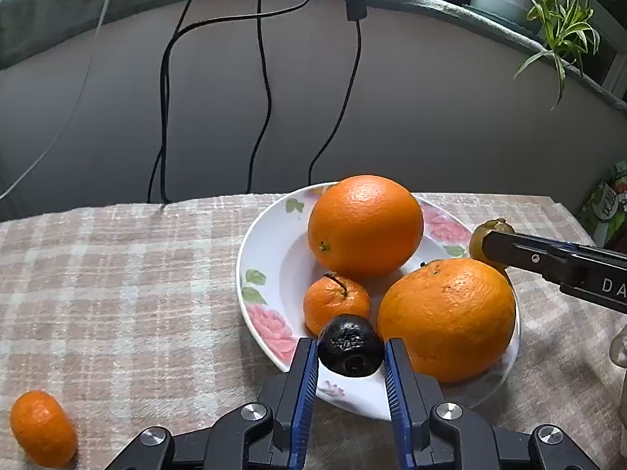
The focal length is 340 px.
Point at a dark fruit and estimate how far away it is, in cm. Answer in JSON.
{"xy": [350, 344], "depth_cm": 11.6}
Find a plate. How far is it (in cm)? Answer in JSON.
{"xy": [270, 275], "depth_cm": 19.0}
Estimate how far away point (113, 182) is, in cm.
33.9
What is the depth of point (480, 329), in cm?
14.0
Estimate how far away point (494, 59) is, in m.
0.366
